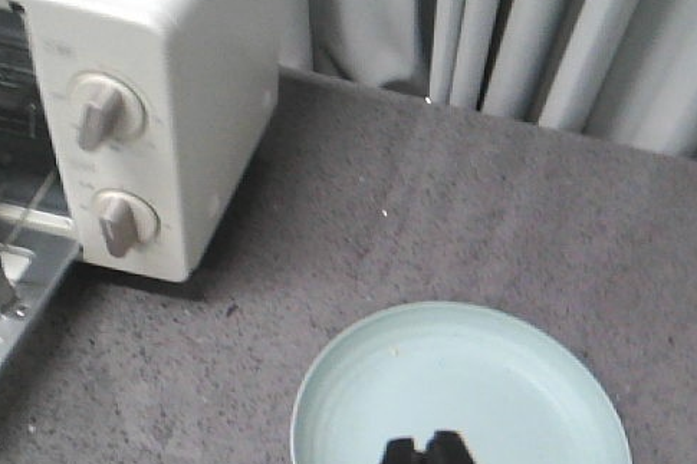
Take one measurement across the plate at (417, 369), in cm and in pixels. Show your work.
True size ≈ 20.1 cm
Opposite edges: (296, 404), (630, 462)
Size in pixels = √((630 - 296)² + (462 - 404)²) = 339 px
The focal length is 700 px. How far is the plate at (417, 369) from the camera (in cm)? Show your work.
Depth = focal length × true size / size in pixels = 700 × 20.1 / 339 = 41.5 cm
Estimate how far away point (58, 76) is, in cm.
33.6
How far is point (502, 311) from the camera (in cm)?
51.4
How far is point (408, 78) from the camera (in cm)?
68.9
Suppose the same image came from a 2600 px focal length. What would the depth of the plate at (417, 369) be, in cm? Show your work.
Depth = focal length × true size / size in pixels = 2600 × 20.1 / 339 = 154.2 cm
